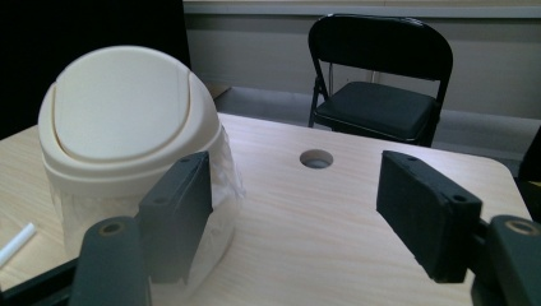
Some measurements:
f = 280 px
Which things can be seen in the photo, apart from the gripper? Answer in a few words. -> Lidded bin, table, folding chair, white stick-like object
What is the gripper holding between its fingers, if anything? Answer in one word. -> Nothing
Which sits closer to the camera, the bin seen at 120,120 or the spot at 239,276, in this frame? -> I'd say the bin seen at 120,120.
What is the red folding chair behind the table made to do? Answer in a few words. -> The chair is black; it's for sitting.
